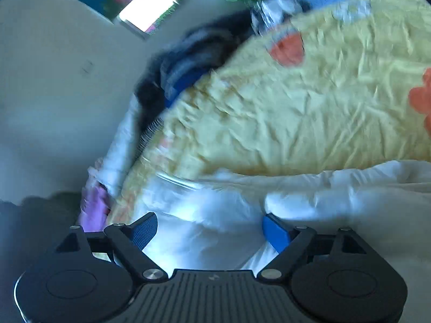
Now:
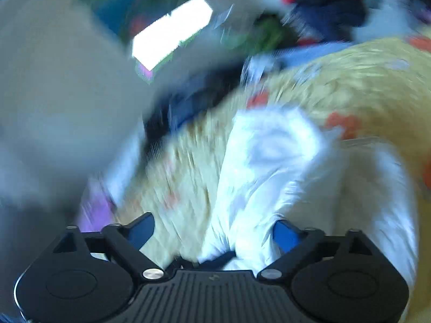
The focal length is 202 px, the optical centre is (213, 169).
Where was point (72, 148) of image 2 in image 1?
[69, 134]
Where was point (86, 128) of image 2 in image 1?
[81, 110]
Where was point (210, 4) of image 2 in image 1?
out of view
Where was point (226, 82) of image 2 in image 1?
[232, 35]
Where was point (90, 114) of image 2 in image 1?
[83, 95]
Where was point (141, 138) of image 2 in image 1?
[134, 116]
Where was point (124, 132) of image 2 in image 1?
[123, 108]
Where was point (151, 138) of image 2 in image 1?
[145, 113]
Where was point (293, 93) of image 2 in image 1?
[344, 35]
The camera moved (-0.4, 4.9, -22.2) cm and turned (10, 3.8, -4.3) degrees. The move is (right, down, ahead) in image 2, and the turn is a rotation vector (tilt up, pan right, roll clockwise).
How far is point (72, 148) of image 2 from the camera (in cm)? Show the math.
Same point in image 1: (69, 134)
Lens distortion: too large to triangulate
Estimated depth ≈ 183.7 cm
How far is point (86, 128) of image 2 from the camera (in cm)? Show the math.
Same point in image 1: (81, 110)
Lens distortion: too large to triangulate
Estimated depth ≈ 185.1 cm
